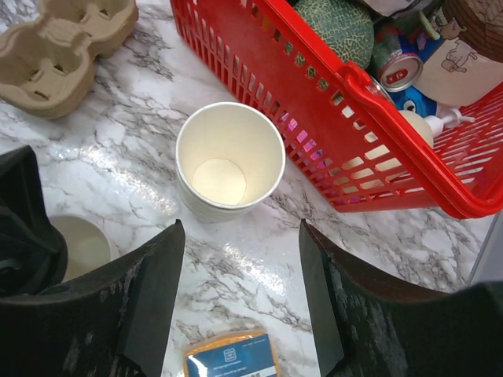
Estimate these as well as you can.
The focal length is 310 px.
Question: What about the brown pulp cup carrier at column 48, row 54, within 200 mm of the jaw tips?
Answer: no

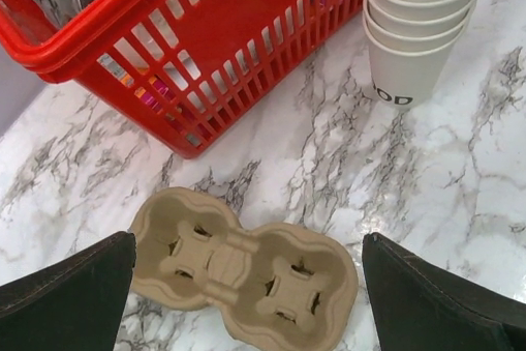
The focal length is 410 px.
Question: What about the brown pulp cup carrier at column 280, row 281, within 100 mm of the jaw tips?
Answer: no

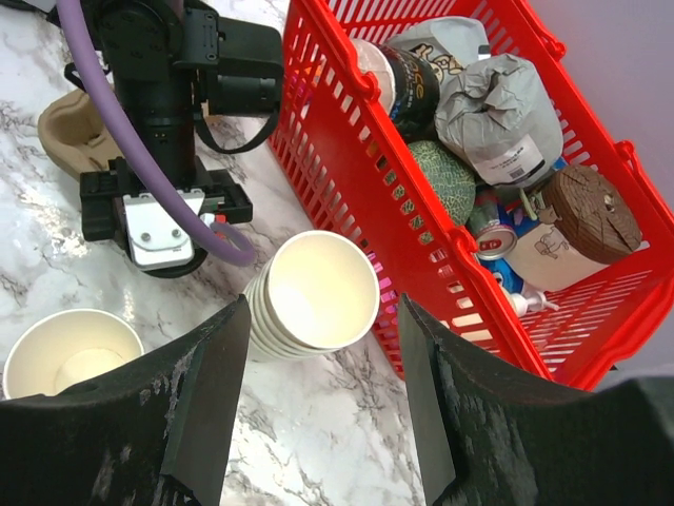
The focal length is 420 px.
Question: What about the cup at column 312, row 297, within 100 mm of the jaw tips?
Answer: no

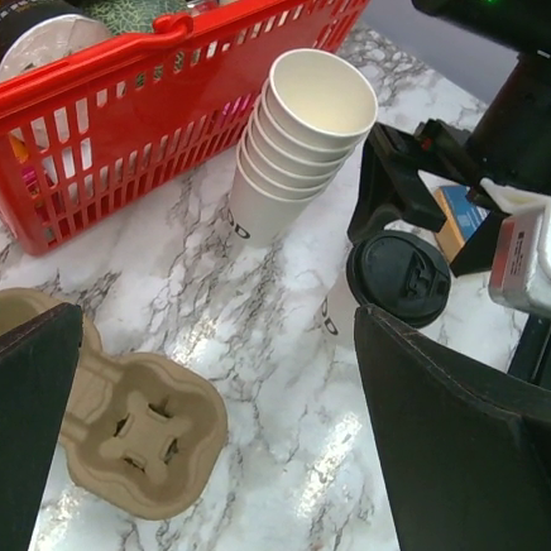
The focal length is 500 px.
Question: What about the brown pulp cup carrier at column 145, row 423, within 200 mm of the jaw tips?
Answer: no

